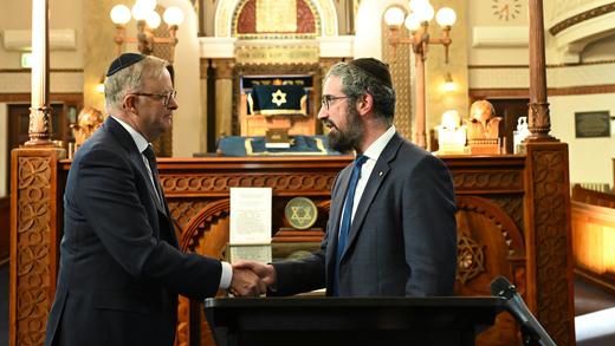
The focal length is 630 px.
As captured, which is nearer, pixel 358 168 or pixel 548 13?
pixel 358 168

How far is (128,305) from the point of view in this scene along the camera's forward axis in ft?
6.79

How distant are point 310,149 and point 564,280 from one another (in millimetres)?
4190

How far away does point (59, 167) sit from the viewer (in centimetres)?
400

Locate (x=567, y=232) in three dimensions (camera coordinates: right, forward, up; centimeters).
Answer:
(169, 414, -38)

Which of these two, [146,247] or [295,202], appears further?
[295,202]

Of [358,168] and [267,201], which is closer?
[358,168]

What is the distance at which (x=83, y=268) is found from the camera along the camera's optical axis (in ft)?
6.80

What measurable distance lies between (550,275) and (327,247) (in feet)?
8.29

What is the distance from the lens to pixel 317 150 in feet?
25.6

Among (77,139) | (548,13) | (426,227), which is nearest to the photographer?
(426,227)

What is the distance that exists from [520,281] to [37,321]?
3157 mm

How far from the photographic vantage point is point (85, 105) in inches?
479

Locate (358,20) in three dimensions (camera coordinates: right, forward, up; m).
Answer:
(1.09, 13.31, 3.25)

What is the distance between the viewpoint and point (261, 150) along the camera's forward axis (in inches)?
309

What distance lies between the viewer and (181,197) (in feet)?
13.4

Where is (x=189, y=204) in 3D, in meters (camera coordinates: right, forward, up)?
(-0.78, 4.11, -0.21)

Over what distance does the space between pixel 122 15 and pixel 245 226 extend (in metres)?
3.52

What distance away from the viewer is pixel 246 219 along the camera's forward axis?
4029 millimetres

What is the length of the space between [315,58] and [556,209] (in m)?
9.97

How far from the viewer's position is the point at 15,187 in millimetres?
3933

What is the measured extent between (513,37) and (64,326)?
40.0ft

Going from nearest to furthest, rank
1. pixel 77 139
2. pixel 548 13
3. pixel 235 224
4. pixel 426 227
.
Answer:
1. pixel 426 227
2. pixel 235 224
3. pixel 77 139
4. pixel 548 13
